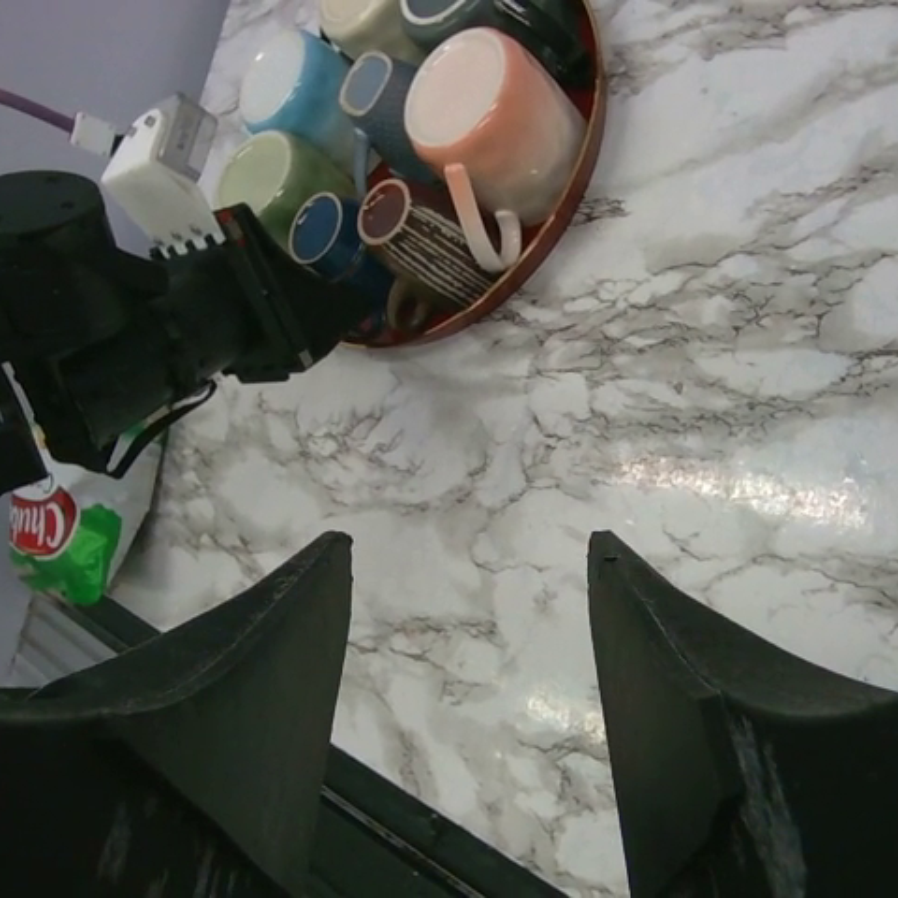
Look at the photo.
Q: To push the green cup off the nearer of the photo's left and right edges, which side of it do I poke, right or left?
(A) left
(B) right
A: B
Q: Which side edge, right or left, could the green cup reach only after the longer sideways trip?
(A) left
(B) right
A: B
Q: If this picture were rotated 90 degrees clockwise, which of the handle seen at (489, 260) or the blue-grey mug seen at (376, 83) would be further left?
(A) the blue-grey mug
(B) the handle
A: B
